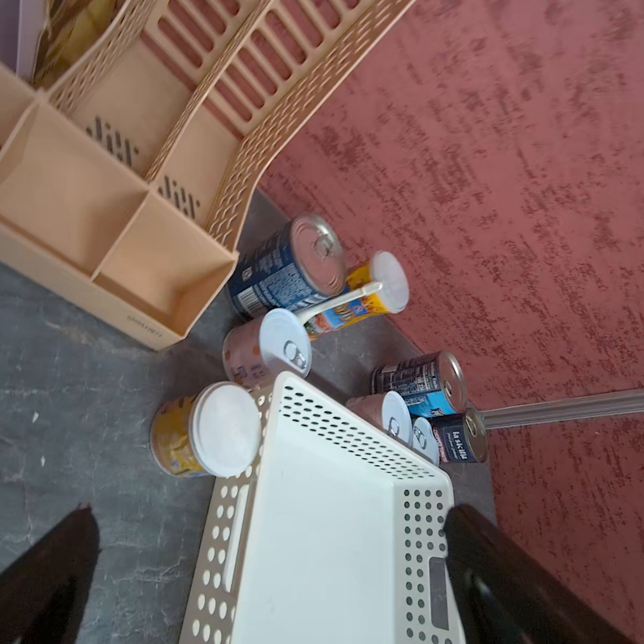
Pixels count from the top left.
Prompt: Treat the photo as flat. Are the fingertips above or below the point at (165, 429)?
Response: Below.

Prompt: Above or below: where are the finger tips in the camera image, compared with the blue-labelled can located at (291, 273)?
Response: Below.

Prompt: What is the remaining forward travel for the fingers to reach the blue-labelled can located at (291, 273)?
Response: 0.272 m.

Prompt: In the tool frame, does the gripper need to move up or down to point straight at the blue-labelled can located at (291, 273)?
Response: Down.

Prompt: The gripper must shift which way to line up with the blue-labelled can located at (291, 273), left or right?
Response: Right.

